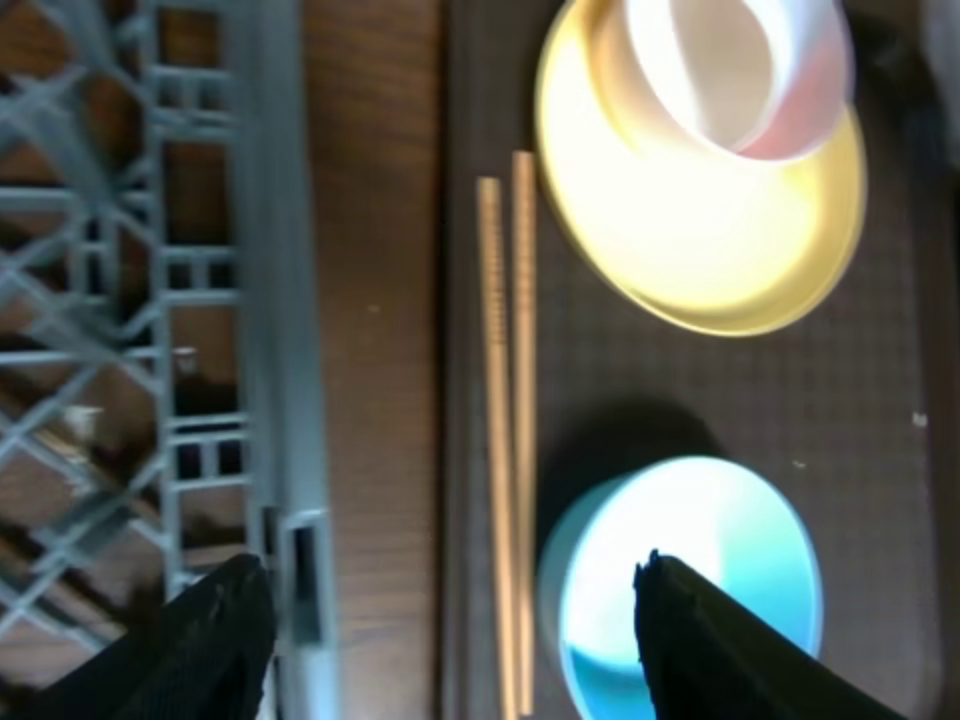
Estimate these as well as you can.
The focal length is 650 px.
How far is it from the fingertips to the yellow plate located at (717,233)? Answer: about 28 cm
